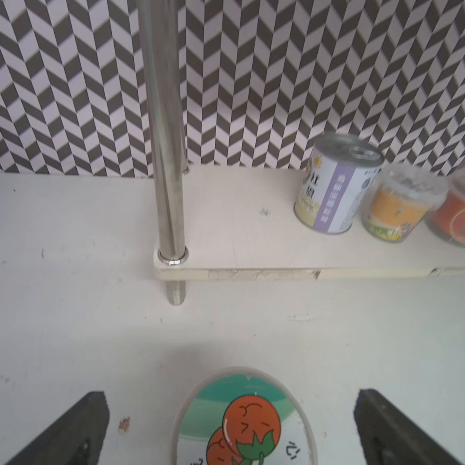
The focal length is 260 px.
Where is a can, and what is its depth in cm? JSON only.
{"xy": [345, 162], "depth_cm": 26.0}
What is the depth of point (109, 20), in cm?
34.5
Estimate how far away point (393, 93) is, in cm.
43.9
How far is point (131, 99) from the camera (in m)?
0.406
